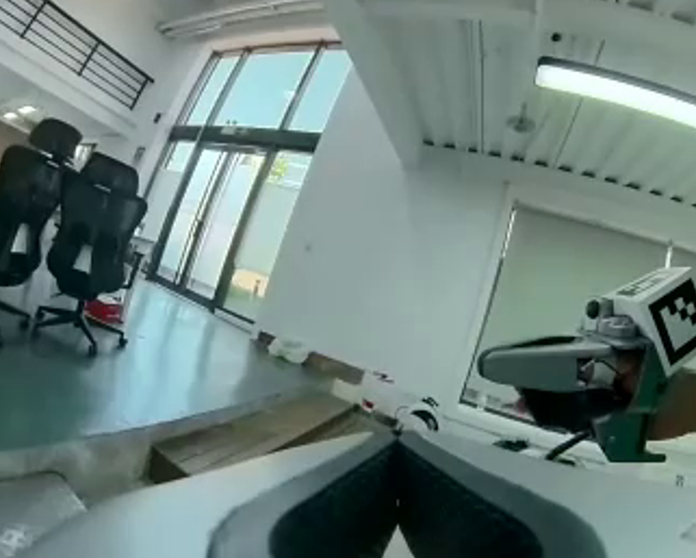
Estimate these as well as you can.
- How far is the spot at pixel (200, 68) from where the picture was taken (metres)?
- The image puts the spot at pixel (200, 68) at a depth of 5.55 metres.
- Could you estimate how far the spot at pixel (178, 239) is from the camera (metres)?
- The z-distance from the camera to the spot at pixel (178, 239) is 5.03 metres.
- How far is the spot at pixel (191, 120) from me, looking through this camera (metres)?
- From the viewpoint of this photo, the spot at pixel (191, 120) is 5.48 metres away.
